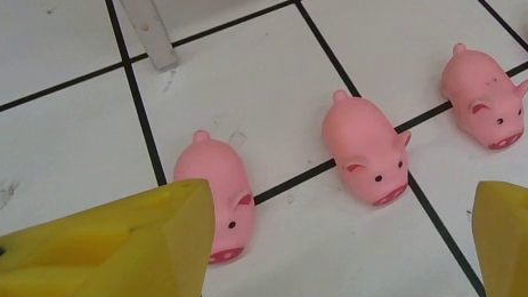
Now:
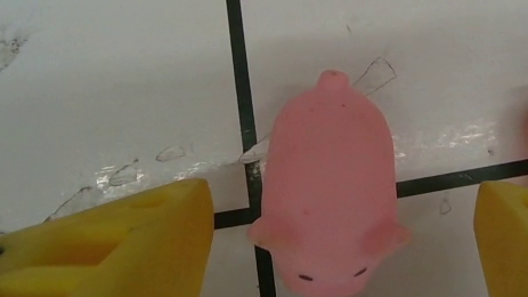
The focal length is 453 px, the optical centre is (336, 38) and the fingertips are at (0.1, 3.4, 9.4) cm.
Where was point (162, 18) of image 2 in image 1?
[103, 144]
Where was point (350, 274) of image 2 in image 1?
[226, 226]
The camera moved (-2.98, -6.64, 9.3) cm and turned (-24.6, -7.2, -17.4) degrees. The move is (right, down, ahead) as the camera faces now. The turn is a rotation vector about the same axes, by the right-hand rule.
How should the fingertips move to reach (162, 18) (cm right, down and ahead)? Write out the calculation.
Match in image 1: (103, 144)
Lens distortion: small
Without the rotation = (103, 144) rotated by (24.6, 7.2, 17.4) degrees = (175, -116)
Parallax in y = -116 − 18 = -134 px
Pixels from centre = -116 − 38 = -154 px
Depth = (focal length × move down − pixels from centre × move ahead) / parallax = (453 × (-6.64) − (-154) × 9.3) / (-134) = (-3007.92 − (-1432.2)) / (-134) = -1575.72 / (-134) = 11.8 cm
Right of the camera = (x − centre x) × depth / focal length = (162 − 336) × 11.8 / 453 = -4.5 cm
Down from the camera = (y − centre y) × depth / focal length = (18 − 38) × 11.8 / 453 = -0.5 cm
From the fingertips = (right, down, depth) − fingertips = (-4.5, -0.5, 11.8) − (0.1, 3.4, 9.4) = (-4.6, -3.9, 2.4) cm
Between the fingers? no
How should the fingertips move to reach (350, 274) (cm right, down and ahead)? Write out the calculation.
Match in image 1: (226, 226)
Lens distortion: small
Without the rotation = (226, 226) rotated by (24.6, 7.2, 17.4) degrees = (271, -7)
Parallax in y = -7 − 274 = -281 px
Pixels from centre = -7 − 38 = -45 px
Depth = (focal length × move down − pixels from centre × move ahead) / parallax = (453 × (-6.64) − (-45) × 9.3) / (-281) = (-3007.92 − (-418.5)) / (-281) = -2589.42 / (-281) = 9.2 cm
Right of the camera = (x − centre x) × depth / focal length = (350 − 336) × 9.2 / 453 = 0.3 cm
Down from the camera = (y − centre y) × depth / focal length = (274 − 38) × 9.2 / 453 = 4.8 cm
From the fingertips = (right, down, depth) − fingertips = (0.3, 4.8, 9.2) − (0.1, 3.4, 9.4) = (0.2, 1.4, -0.2) cm
Between the fingers? maybe
